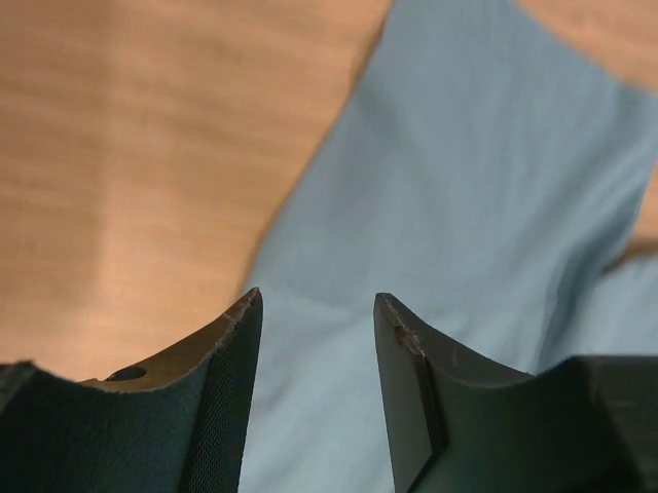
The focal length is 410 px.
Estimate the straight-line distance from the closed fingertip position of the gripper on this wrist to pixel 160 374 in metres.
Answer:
0.08

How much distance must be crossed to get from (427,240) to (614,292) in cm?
13.8

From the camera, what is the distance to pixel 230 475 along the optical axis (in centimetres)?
9.5

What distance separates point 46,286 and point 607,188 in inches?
13.30

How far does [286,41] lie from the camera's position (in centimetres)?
21.0

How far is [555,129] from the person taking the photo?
0.783 feet

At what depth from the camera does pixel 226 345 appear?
0.300 feet

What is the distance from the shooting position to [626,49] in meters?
0.23

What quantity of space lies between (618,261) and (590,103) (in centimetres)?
10.4

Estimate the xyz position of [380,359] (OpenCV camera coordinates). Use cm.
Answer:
(1.6, 3.5, 12.7)

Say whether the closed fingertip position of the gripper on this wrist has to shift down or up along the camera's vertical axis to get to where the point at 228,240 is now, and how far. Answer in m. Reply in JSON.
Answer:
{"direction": "up", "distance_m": 0.023}

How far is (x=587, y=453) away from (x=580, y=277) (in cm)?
26.7

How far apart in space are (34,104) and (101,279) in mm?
96

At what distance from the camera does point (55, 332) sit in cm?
22.8

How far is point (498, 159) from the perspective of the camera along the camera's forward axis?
238 mm

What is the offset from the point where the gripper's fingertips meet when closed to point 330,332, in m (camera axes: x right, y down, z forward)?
(0.004, 0.033, 0.100)

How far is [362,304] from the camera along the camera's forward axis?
0.25 m

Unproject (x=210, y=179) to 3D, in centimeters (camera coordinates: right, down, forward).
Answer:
(-6.5, -3.8, 22.0)

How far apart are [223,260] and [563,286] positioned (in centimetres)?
21.7

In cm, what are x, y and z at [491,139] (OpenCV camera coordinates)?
(9.5, -6.4, 23.5)

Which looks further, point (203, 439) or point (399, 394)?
point (399, 394)

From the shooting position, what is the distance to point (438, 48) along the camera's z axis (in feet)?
0.72

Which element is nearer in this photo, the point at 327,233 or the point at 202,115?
the point at 202,115

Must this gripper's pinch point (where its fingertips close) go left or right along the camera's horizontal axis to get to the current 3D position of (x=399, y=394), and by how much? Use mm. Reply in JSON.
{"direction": "right", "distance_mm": 20}

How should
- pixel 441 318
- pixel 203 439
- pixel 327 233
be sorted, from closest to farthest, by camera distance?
pixel 203 439
pixel 327 233
pixel 441 318

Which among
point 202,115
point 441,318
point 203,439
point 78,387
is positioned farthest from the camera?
point 441,318

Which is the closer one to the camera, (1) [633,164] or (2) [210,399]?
(2) [210,399]
